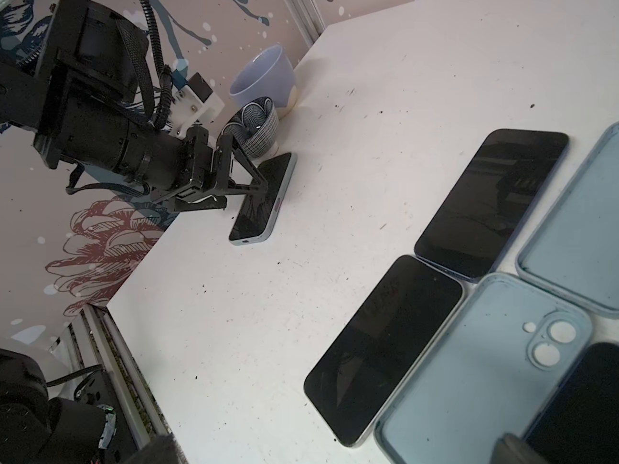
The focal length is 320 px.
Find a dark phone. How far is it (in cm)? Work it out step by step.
Pixel: (475, 222)
Opposite edges: (446, 268), (537, 131)
Size in the image = sqrt((537 - 446)^2 + (268 - 131)^2) = 164 px
Physical size ≈ 14.7 cm
Depth = focal length * physical size / size in the image = 320 * 14.7 / 164 = 28.7 cm
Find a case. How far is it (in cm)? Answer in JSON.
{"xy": [602, 244], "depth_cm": 22.3}
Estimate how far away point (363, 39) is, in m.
0.59
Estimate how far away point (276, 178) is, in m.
0.47
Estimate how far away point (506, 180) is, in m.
0.28
